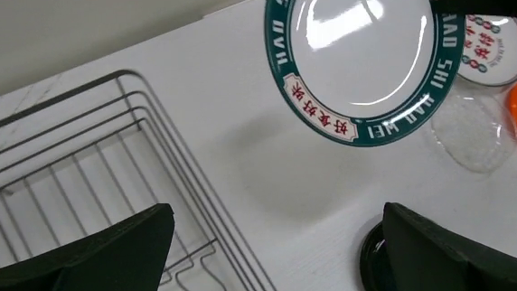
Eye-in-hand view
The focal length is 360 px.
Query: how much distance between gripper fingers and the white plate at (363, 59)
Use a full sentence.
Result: The separation between the fingertips and the white plate at (363, 59) measures 9.1 inches.
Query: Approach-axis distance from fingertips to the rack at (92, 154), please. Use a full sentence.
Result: The fingertips would draw level with the rack after a forward move of 9.2 inches.
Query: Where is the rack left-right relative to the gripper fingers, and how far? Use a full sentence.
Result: The lateral move that lines the hand up with the rack is 10.1 inches to the left.
